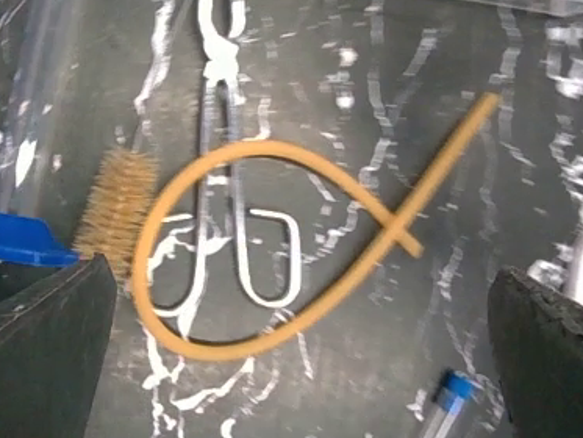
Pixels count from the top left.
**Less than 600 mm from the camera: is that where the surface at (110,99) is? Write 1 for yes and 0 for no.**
1

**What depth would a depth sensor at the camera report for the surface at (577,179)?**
I'd say 374 mm.

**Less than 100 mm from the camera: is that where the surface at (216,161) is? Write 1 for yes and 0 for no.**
0

